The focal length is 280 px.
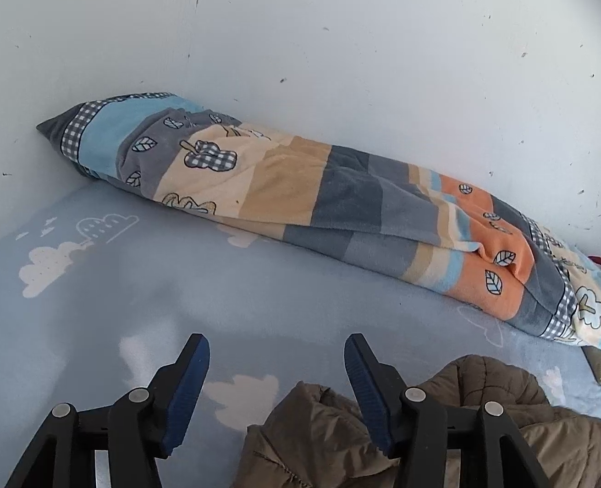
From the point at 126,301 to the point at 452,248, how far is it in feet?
1.72

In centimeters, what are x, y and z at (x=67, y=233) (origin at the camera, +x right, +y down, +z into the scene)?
(-42.4, -2.9, 38.9)

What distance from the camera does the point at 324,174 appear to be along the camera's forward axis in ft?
1.62

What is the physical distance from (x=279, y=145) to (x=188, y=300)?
14.17 inches

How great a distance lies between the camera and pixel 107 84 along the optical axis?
523 millimetres

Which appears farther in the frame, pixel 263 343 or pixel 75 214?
pixel 75 214

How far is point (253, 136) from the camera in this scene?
0.57 m

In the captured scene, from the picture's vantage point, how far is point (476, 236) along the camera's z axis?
470 millimetres

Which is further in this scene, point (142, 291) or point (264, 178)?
point (264, 178)

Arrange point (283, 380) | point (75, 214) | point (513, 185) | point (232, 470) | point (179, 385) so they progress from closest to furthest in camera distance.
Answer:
1. point (179, 385)
2. point (232, 470)
3. point (283, 380)
4. point (75, 214)
5. point (513, 185)

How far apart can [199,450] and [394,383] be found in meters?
0.22

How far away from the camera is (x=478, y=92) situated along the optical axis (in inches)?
25.61

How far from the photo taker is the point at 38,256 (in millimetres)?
323

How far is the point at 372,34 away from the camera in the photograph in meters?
0.65

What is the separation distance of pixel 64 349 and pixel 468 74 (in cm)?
109.4

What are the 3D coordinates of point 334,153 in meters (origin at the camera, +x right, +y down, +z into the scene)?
(0.092, -0.241, 0.727)

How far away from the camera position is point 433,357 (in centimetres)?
35.9

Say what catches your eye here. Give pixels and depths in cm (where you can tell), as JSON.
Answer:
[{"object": "brown jacket", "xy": [326, 464]}, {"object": "rolled patchwork blanket", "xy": [326, 217], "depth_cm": 46.3}]
